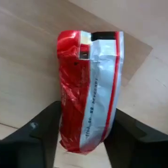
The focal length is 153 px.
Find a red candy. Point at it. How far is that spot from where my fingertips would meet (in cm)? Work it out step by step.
Where the fingertips would meet: at (82, 109), depth ≈ 10.9 cm
Red candy: at (89, 88), depth ≈ 7.2 cm
Ahead = object depth - fingertip depth = 7.2 - 10.9 = -3.7 cm
Right of the fingertips ≈ 0.0 cm
Down from the fingertips ≈ -1.6 cm
Total distance = √(ahead² + right² + down²) = √((-3.7)² + 0.0² + (-1.6)²) = 4.0 cm
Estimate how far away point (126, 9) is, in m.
0.080
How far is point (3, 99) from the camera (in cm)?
10.2
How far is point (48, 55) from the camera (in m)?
0.090
